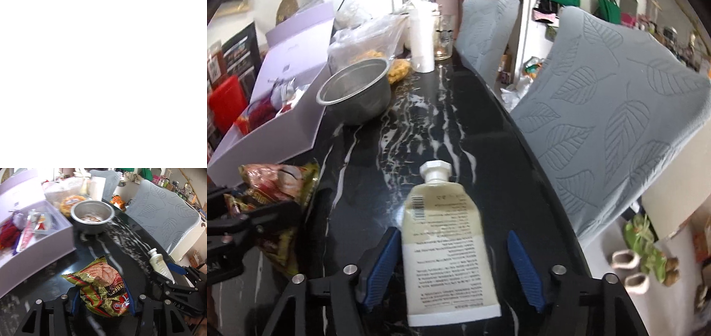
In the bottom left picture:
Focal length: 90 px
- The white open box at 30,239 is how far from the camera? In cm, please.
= 16.5
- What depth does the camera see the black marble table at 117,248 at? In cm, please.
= 19.8
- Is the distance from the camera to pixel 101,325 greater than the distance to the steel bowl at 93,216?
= nope
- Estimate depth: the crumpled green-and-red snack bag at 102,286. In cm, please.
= 8.5
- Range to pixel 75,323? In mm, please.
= 92
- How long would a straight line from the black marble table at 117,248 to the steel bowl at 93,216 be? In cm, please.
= 11.8
